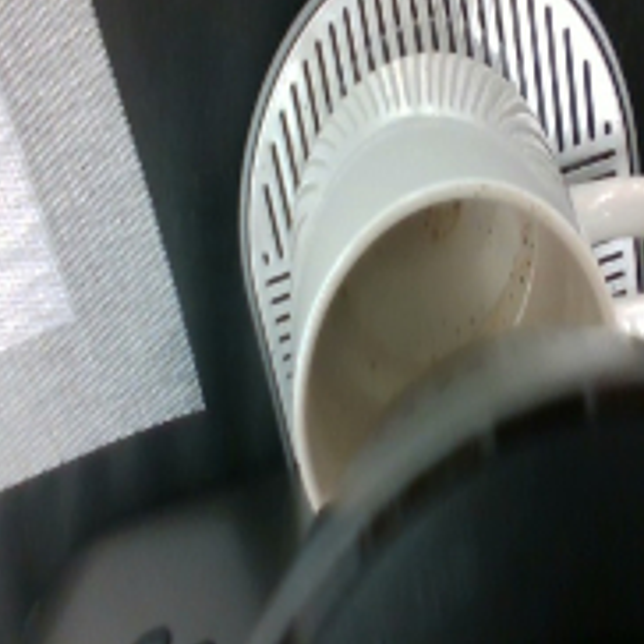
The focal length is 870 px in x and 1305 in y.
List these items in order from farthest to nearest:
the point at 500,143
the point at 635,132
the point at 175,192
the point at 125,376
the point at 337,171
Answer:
the point at 125,376
the point at 175,192
the point at 635,132
the point at 337,171
the point at 500,143

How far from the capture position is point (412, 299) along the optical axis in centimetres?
33.1

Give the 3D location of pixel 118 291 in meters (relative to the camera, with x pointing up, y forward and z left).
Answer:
(0.008, 0.361, 0.083)

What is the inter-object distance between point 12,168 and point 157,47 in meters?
0.07

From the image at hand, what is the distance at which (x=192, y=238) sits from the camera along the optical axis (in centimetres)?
35.3

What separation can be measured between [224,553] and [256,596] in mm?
27

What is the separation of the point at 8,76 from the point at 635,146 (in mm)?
234

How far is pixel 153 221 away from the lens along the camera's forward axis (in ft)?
1.15

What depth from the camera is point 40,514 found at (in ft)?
1.29

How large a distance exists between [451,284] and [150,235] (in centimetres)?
12.1

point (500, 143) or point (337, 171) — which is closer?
point (500, 143)

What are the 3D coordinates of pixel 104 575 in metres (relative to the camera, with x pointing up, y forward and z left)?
(-0.068, 0.356, 0.087)

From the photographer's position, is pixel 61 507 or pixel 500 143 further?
pixel 61 507

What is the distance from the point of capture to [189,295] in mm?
360

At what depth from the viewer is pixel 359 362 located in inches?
12.91

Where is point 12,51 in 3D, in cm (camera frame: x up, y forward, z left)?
(6.7, 33.4, 11.5)

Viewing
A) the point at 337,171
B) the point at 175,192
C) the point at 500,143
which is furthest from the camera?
the point at 175,192

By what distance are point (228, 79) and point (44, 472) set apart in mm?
145

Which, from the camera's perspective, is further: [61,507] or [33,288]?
[61,507]

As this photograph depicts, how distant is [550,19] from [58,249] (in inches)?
7.86

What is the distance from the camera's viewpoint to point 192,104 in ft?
1.11

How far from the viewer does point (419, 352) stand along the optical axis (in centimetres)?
33.4

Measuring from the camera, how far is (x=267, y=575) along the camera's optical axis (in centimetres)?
32.1
